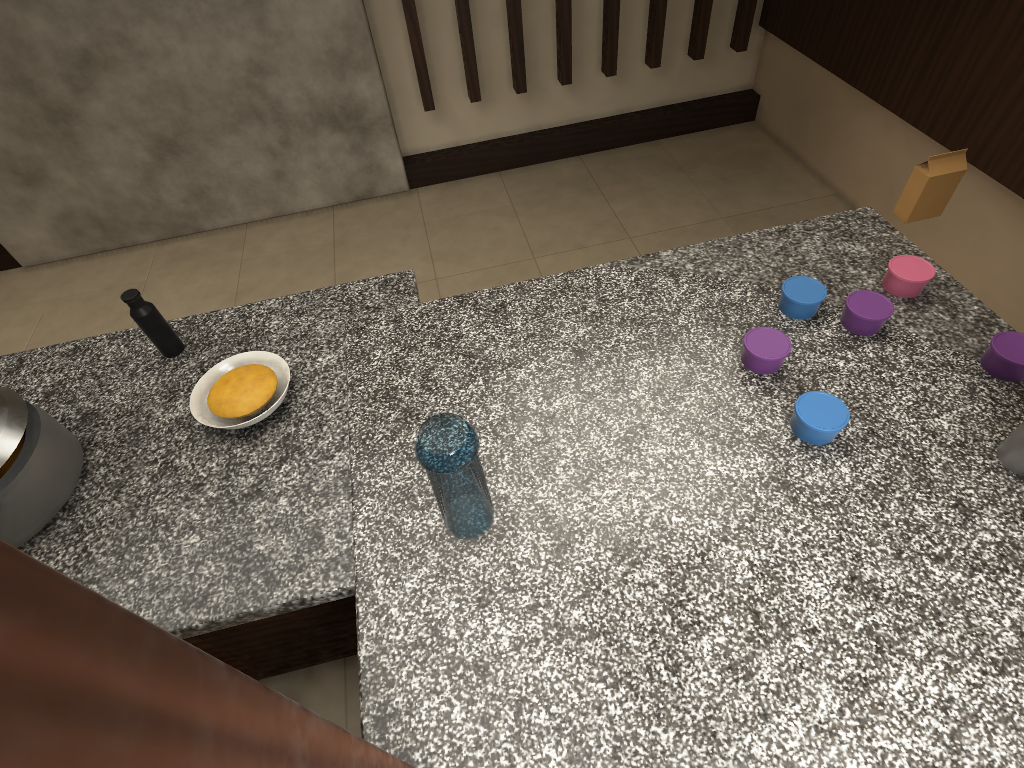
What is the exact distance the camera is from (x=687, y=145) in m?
4.062

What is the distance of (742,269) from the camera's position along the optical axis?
1.810 m

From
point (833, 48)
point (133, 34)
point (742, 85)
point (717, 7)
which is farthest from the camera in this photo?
point (742, 85)

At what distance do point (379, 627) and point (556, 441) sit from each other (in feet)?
1.960

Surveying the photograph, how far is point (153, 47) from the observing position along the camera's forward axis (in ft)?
10.010

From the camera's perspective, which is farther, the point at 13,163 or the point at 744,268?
the point at 13,163

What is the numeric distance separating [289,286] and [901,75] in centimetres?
348.8

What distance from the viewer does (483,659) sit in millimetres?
1130

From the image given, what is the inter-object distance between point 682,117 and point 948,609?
379.6 cm

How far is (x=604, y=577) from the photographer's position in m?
1.214

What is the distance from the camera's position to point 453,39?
11.428ft

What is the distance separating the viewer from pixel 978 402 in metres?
1.413

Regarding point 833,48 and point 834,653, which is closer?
point 834,653

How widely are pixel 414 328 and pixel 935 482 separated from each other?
1418mm

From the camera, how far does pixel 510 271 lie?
332.4cm

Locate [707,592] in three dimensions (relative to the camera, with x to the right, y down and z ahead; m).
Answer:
(0.408, 0.435, 1.175)

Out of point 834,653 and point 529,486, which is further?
point 529,486

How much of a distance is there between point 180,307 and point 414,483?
107.44 inches

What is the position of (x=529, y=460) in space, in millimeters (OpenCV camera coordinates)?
(44, 193, 1420)

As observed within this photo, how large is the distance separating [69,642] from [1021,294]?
3425mm

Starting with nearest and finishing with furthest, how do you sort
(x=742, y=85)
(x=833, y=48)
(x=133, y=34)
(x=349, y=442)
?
1. (x=349, y=442)
2. (x=133, y=34)
3. (x=833, y=48)
4. (x=742, y=85)

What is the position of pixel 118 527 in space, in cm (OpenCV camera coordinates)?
(-98.6, 36.0, 141.2)

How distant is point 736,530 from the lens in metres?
1.255
